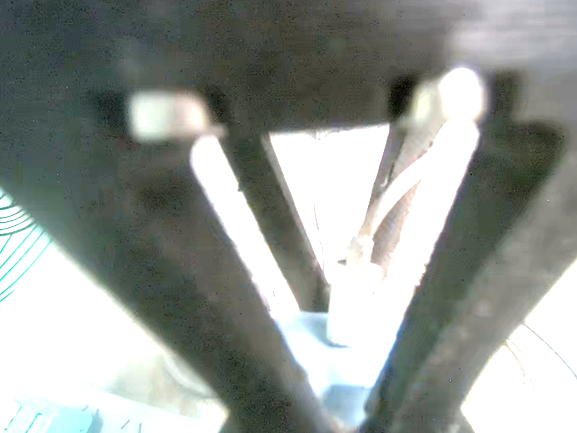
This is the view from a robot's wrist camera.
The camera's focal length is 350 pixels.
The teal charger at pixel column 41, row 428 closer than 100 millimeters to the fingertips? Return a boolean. False
